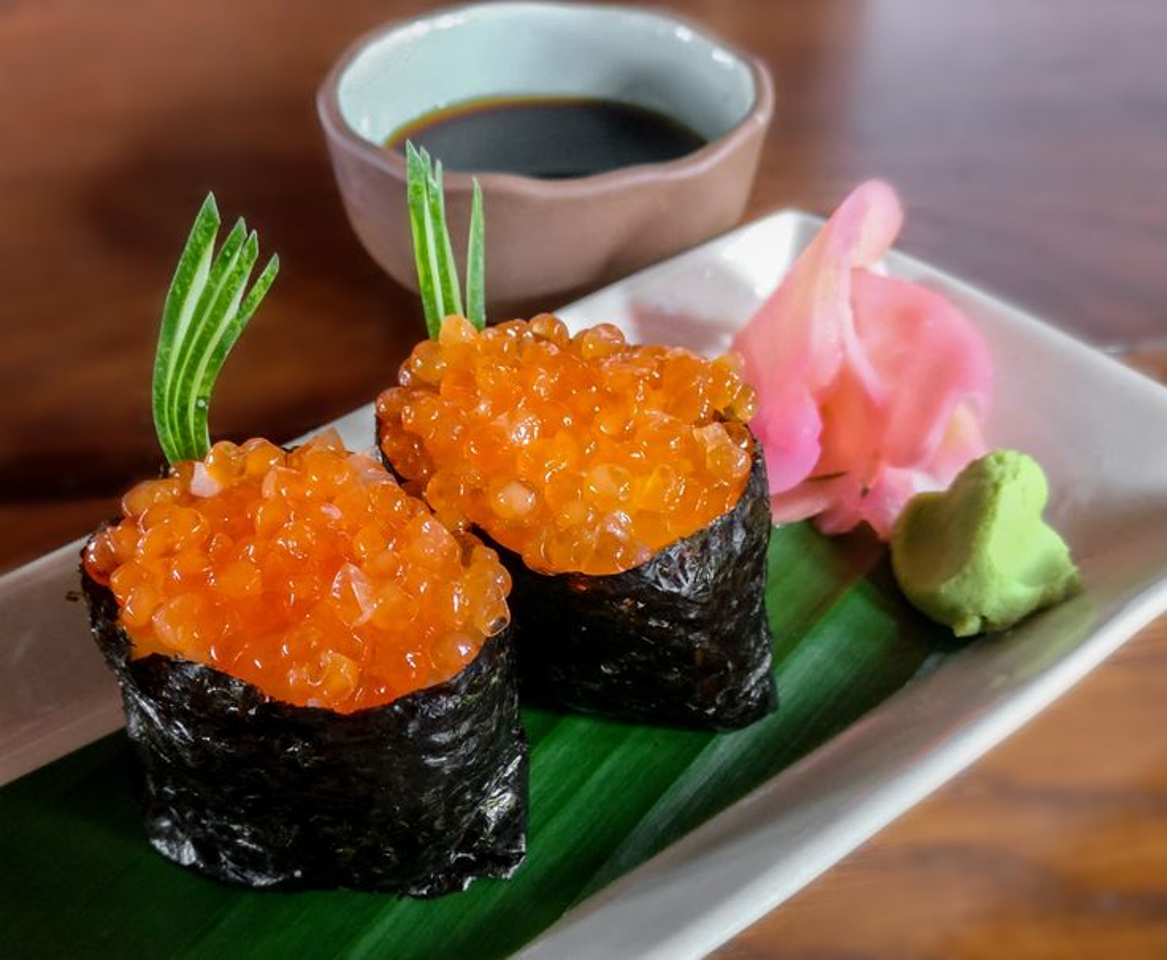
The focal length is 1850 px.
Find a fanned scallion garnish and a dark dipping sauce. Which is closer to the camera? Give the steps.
Fanned scallion garnish: at (203, 327), depth ≈ 21.2 cm
Dark dipping sauce: at (547, 135), depth ≈ 30.4 cm
Comparison: 21.2 < 30.4
Answer: fanned scallion garnish
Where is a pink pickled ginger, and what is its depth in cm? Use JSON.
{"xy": [861, 378], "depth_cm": 25.6}
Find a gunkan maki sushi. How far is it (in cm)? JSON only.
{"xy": [302, 643], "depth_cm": 19.0}
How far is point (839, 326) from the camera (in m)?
0.255
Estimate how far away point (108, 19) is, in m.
0.404
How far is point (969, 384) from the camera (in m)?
0.254
